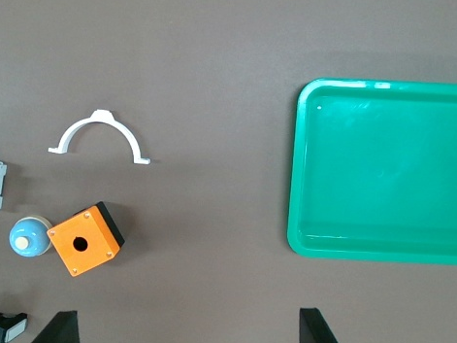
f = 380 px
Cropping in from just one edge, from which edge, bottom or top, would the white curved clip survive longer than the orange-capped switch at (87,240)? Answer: bottom
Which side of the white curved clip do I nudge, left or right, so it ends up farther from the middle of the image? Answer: right
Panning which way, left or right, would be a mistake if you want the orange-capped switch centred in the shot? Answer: right
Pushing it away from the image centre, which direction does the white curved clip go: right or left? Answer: left
